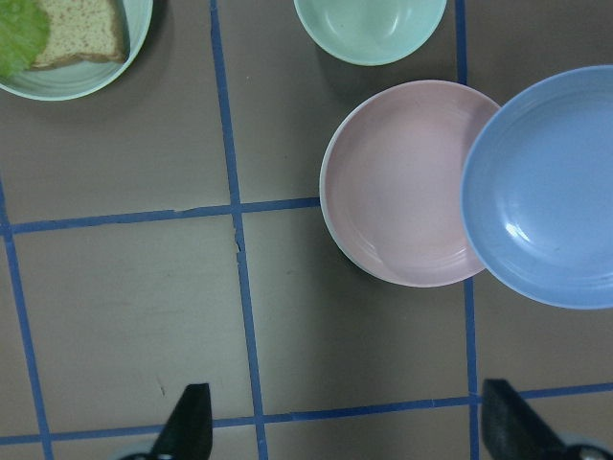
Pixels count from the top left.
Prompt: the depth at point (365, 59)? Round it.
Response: 42 centimetres.

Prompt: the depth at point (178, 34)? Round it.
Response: 44 centimetres.

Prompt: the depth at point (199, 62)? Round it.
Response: 45 centimetres.

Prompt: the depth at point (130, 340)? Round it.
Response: 49 centimetres.

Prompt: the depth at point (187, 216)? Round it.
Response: 47 centimetres.

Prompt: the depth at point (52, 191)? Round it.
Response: 46 centimetres.

